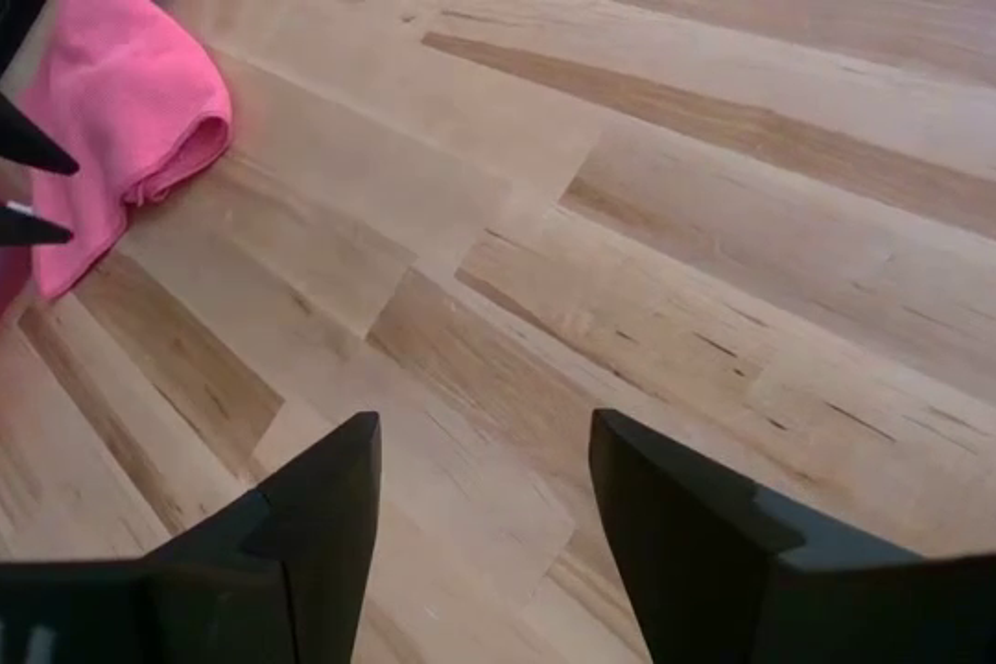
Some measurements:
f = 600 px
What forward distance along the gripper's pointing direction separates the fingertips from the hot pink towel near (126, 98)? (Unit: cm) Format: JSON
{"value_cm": 28}
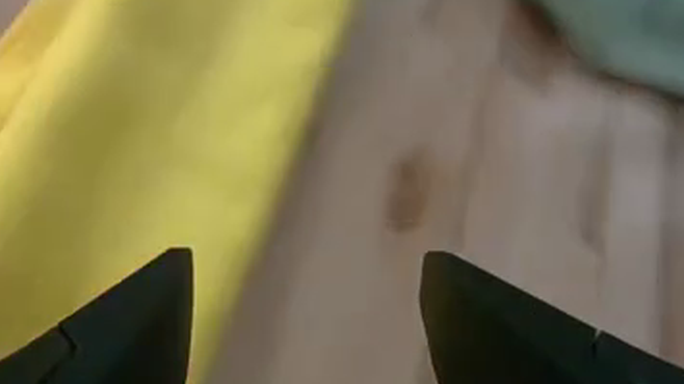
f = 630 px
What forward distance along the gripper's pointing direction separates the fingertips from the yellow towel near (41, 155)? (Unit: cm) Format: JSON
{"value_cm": 6}
